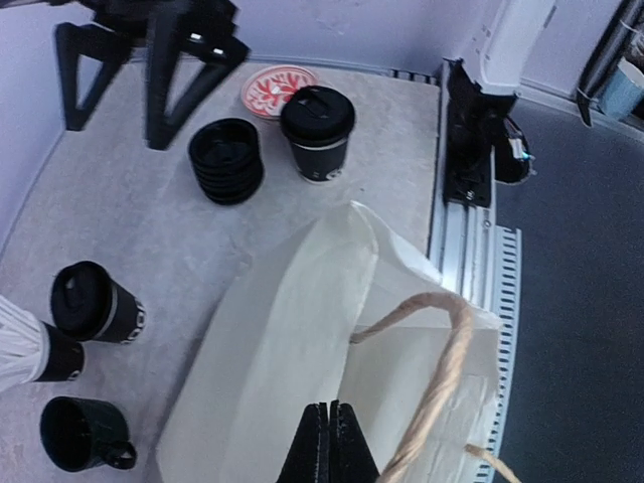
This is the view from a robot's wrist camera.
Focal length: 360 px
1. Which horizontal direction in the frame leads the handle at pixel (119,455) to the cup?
Right
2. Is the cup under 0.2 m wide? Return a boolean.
True
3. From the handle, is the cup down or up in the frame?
Up
